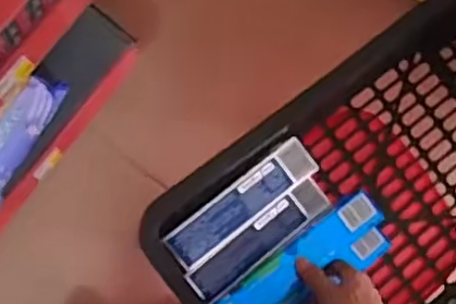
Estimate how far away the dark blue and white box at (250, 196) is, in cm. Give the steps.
Edge pixels: (175, 256), (307, 151)
True size ≈ 18.5 cm
Size in pixels = √((307 − 175)² + (256 − 151)²) = 169 px
Focal length ≈ 690 px
Distance from the camera = focal length × true size ÷ size in pixels = 690 × 18.5 ÷ 169 = 75.5 cm
